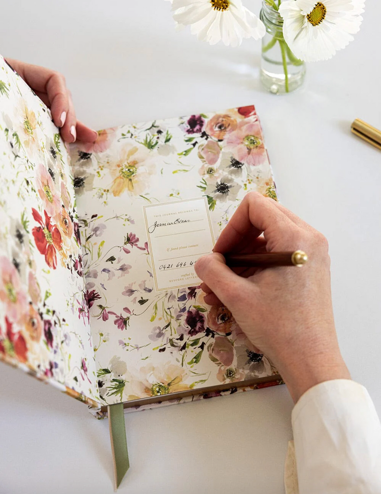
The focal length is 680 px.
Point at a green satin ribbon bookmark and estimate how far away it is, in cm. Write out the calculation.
Pixel: (118, 441)
Endpoints: (116, 403), (117, 488)
Apparent span = √((117 − 116)² + (488 − 403)²) = 85 px
True span ≈ 6.7 cm
Depth = focal length × true span / apparent span = 680 × 6.7 / 85 = 53.6 cm
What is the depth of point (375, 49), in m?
0.685
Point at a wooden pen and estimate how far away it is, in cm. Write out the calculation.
Pixel: (267, 259)
Endpoints: (225, 260), (307, 258)
Apparent span = √((307 − 225)² + (260 − 258)²) = 82 px
True span ≈ 5.7 cm
Depth = focal length × true span / apparent span = 680 × 5.7 / 82 = 47.3 cm
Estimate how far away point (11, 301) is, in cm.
43.6
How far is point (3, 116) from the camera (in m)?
0.495
